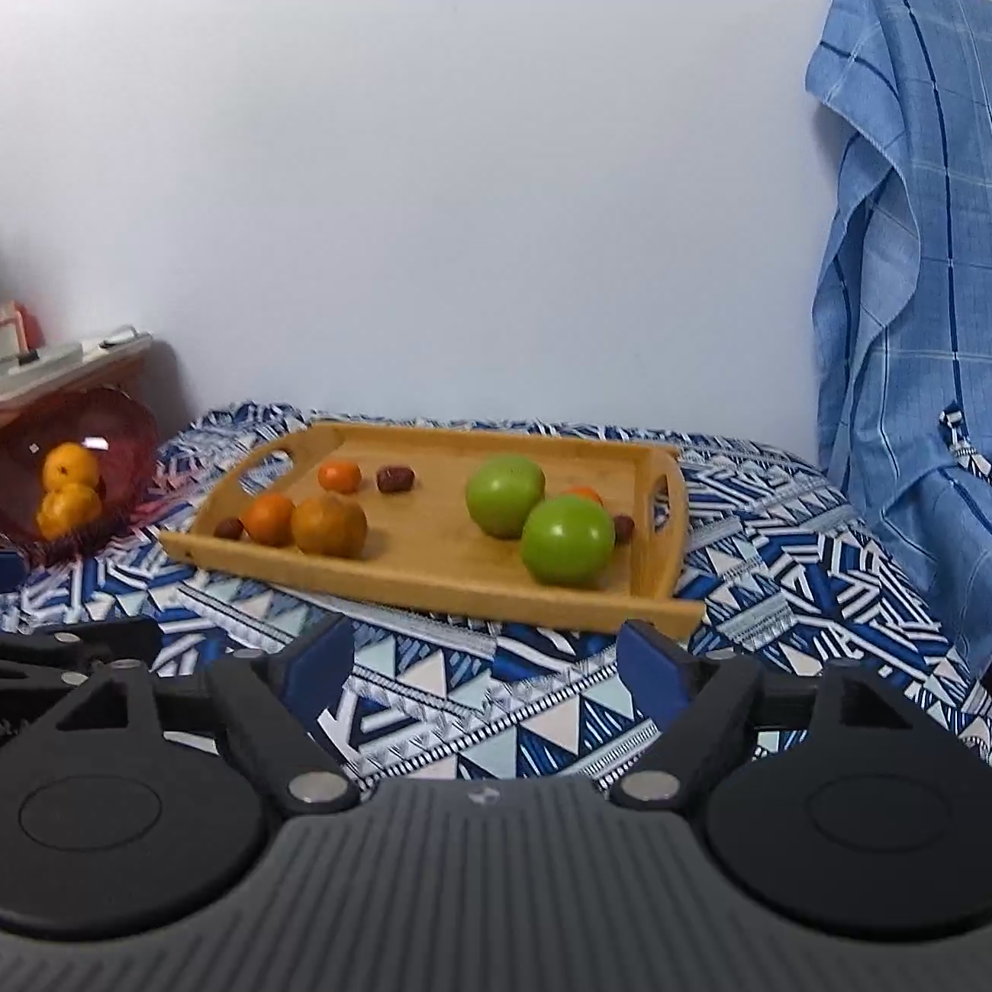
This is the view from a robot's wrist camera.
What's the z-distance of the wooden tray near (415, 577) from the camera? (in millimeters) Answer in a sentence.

The distance between the camera and the wooden tray near (415, 577) comes out to 332 millimetres.

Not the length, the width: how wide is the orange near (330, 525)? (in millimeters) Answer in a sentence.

To fit around the orange near (330, 525), the fingers should spread 49 millimetres.

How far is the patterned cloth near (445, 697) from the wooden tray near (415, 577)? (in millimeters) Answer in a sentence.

The distance separating the patterned cloth near (445, 697) and the wooden tray near (415, 577) is roughly 78 millimetres.

